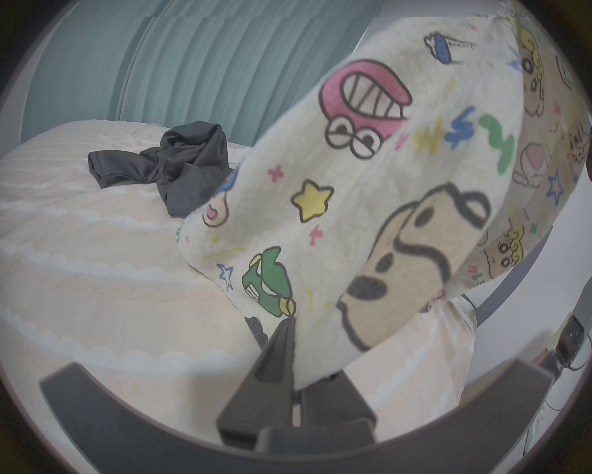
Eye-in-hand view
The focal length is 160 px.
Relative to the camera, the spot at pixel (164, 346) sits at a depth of 7.9 cm.
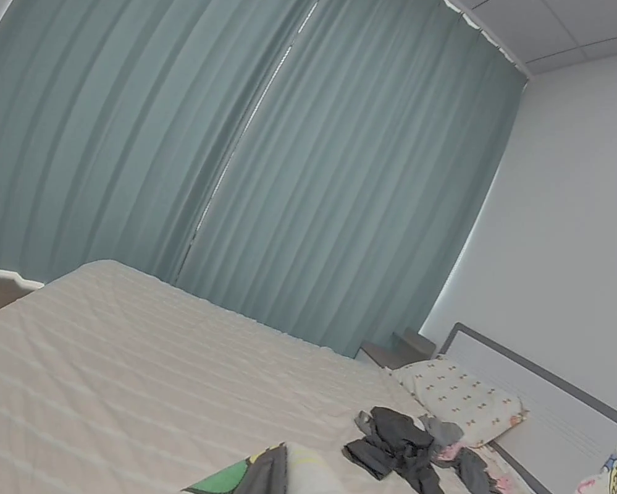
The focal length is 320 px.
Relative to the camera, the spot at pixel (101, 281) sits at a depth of 106.8 cm.
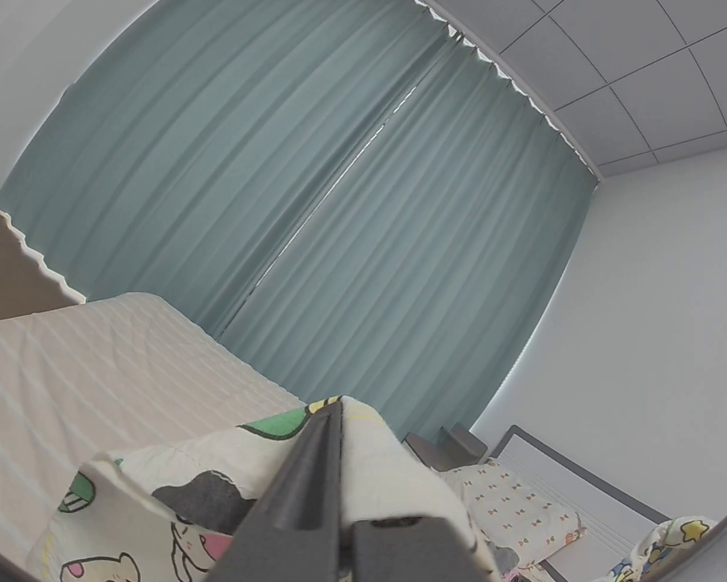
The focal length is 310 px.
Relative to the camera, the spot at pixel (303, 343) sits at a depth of 160.9 cm.
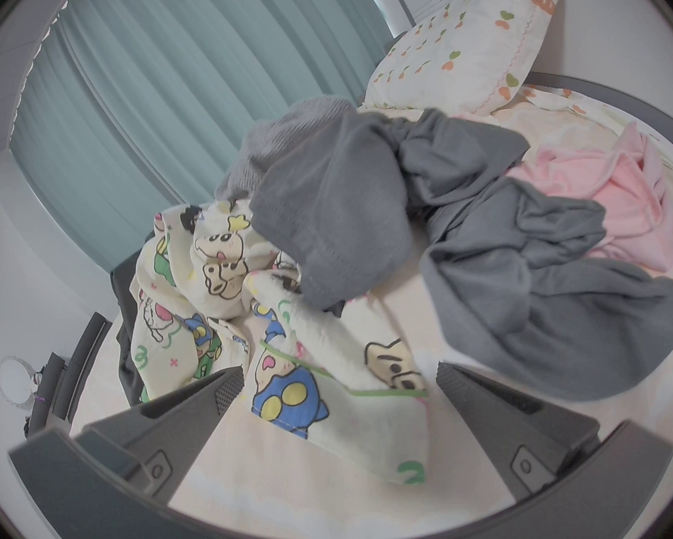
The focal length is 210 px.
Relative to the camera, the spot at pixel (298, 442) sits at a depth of 9.4 cm.
